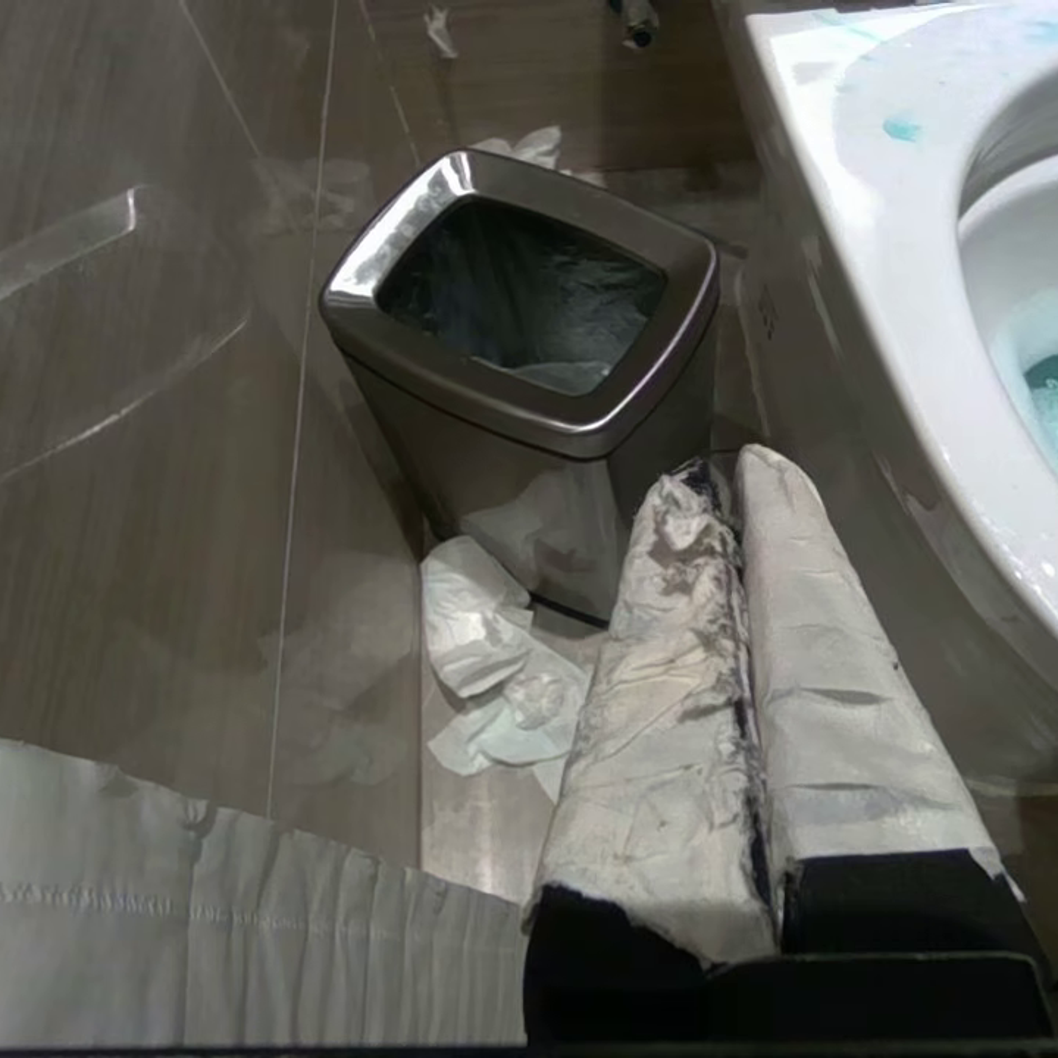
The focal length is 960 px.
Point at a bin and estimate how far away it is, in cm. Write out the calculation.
Position in the image: (517, 303)
Edge pixels: (427, 518), (614, 195)
Size in the image = √((614 − 427)² + (518 − 195)²) = 373 px
True size ≈ 28.8 cm
Depth = focal length × true size / size in the image = 960 × 28.8 / 373 = 74.1 cm
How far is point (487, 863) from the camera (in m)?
0.70
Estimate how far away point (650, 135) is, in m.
1.04
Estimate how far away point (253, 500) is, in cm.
48.7
